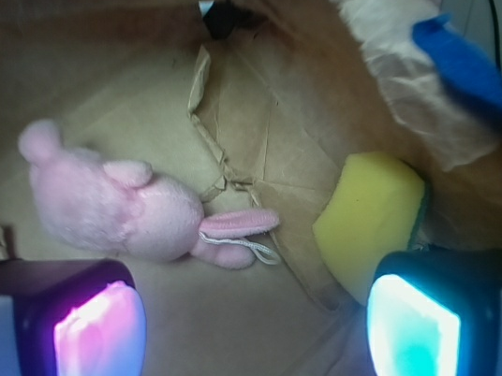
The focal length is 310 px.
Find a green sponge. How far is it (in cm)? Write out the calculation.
Location: (373, 213)
Opposite edges: (327, 204), (407, 245)
Span in the image = √((407 − 327)² + (245 − 204)²) = 90 px
Physical span ≈ 3.6 cm
Depth = focal length × physical span ÷ span in the image = 310 × 3.6 ÷ 90 = 12.4 cm
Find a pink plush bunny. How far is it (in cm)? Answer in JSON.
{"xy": [98, 204], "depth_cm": 10.5}
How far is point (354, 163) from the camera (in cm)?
12.7
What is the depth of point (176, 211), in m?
0.116
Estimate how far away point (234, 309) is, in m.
0.142
